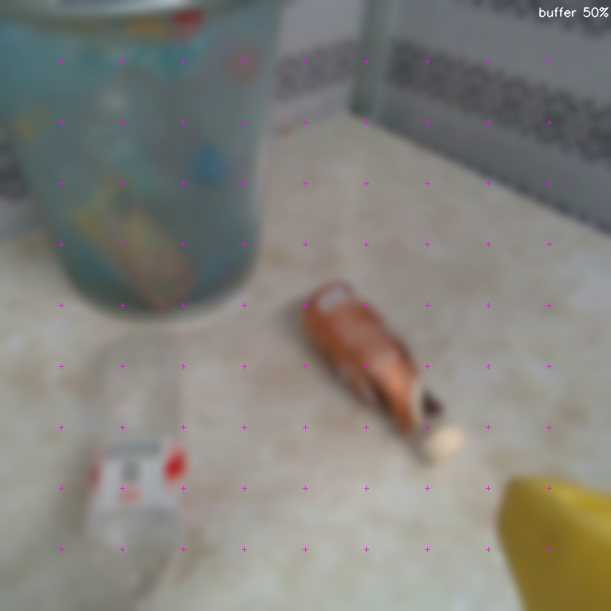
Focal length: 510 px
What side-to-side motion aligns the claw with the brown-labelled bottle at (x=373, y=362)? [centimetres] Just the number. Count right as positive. 10.0
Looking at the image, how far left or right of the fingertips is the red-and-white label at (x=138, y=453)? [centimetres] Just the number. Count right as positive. -6.9
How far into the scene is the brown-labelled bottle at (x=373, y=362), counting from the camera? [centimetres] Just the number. 39.7
